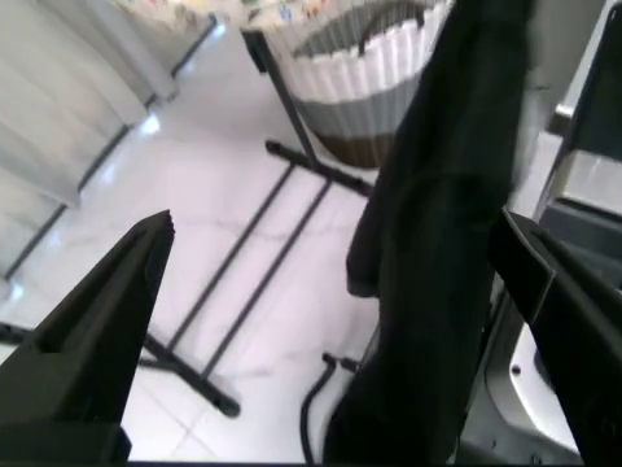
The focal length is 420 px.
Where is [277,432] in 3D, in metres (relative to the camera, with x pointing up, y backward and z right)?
(-0.511, -1.076, -0.084)

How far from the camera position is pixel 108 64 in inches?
56.33

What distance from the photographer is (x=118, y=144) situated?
1.619m

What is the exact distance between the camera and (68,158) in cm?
152.1

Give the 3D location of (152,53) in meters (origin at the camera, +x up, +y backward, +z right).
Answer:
(0.645, -1.498, -0.570)

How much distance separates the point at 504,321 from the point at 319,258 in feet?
2.846

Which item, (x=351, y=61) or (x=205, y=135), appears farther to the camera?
(x=205, y=135)

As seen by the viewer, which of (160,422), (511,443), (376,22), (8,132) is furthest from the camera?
(8,132)

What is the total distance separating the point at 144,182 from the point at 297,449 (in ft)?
3.425

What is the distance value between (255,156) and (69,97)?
0.686m

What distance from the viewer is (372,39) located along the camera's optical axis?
34.84 inches

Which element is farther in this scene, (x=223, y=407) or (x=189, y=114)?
(x=189, y=114)

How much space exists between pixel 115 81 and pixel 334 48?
3.134 ft

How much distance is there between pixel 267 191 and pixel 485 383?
1.083 meters

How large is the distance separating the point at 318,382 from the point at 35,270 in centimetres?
111.1

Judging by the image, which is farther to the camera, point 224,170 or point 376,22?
point 224,170

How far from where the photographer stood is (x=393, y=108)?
106.5 centimetres

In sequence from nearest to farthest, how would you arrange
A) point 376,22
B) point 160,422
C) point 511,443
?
point 511,443 < point 376,22 < point 160,422

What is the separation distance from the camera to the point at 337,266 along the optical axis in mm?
1223

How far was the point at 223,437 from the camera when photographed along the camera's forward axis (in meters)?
1.104

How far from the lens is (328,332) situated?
1151 mm

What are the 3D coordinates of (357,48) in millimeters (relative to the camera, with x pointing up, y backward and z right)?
(387, -888, 97)

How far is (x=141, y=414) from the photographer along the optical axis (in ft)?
3.878
